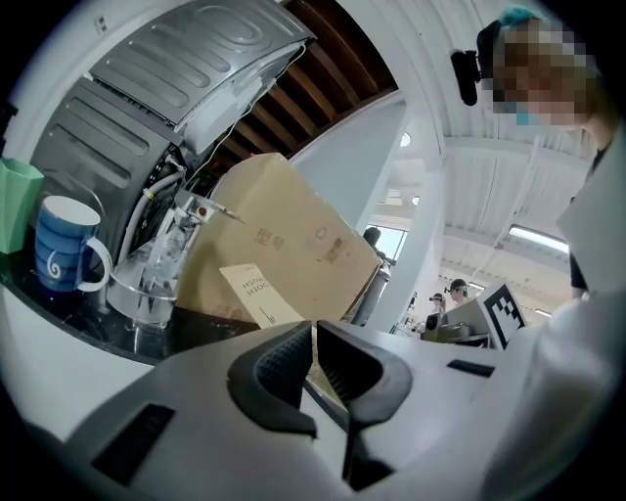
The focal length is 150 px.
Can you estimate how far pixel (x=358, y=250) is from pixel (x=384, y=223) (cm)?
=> 436.2 cm
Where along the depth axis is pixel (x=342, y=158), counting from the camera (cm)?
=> 110.5 cm
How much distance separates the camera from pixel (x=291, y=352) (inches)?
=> 3.1 in
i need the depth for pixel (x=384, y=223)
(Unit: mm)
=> 4187 mm
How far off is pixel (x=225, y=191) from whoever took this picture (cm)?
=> 24.6 cm
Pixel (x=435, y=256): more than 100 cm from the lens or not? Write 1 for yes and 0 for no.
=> 1
